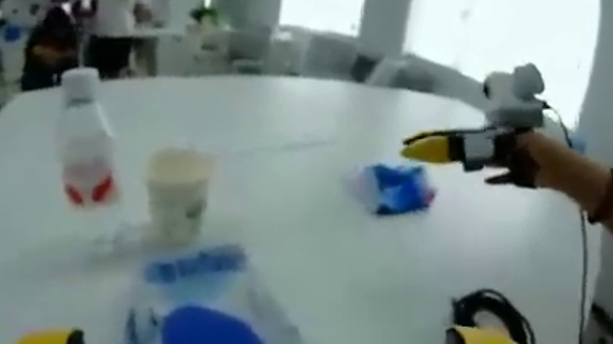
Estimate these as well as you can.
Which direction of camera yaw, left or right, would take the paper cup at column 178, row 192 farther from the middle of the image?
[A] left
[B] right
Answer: B
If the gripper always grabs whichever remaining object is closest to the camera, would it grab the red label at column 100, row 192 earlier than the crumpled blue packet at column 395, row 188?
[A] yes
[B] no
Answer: A
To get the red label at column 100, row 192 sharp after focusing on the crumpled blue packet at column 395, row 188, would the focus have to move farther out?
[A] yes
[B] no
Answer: B
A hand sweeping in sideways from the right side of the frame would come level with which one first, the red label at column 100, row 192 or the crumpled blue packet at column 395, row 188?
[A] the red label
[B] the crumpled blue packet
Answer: B
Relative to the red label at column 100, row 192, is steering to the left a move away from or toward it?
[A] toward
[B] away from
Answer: A
